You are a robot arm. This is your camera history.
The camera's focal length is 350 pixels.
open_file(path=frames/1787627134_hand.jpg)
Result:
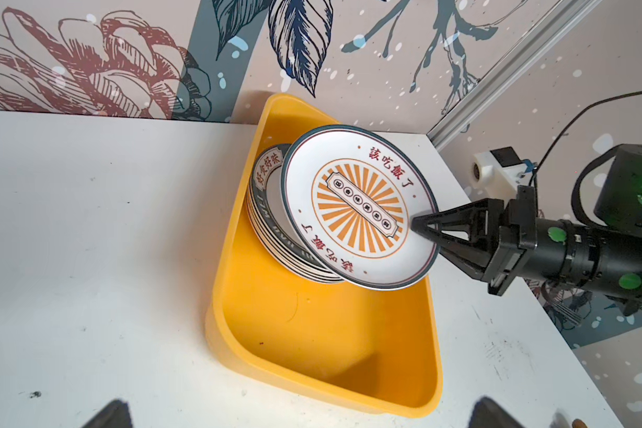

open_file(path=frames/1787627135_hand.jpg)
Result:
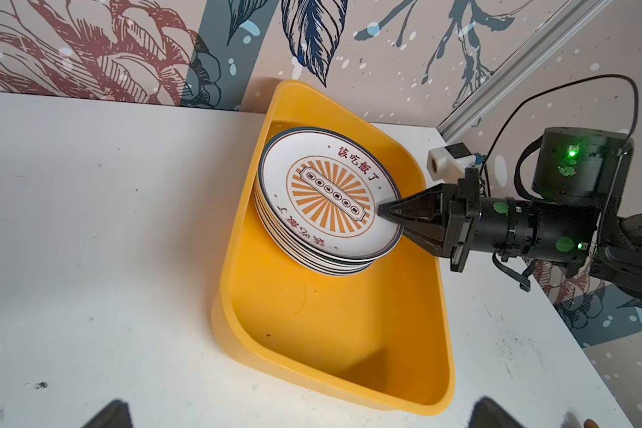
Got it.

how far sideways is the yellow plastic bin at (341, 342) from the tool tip That's 2.0 inches right.
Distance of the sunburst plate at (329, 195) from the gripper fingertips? The fingertips are 13.4 inches from the sunburst plate at (329, 195).
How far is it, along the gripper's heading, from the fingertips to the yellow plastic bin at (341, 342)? 8.7 inches.
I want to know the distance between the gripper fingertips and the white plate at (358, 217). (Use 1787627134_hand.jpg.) I estimate 11.1 inches.
